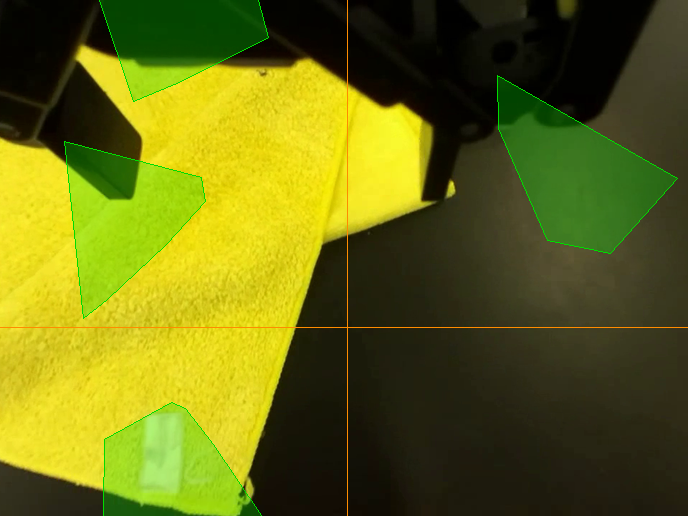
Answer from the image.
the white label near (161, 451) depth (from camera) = 27.6 cm.
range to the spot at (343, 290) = 30.9 cm.
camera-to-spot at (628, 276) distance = 33.8 cm.
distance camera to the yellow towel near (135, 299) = 28.4 cm.
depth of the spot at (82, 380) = 27.5 cm.
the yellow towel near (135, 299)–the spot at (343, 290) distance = 11.2 cm.
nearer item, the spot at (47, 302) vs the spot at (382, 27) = The spot at (382, 27).
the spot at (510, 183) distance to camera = 34.0 cm.
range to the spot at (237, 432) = 28.2 cm.
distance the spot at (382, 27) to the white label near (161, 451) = 25.6 cm.
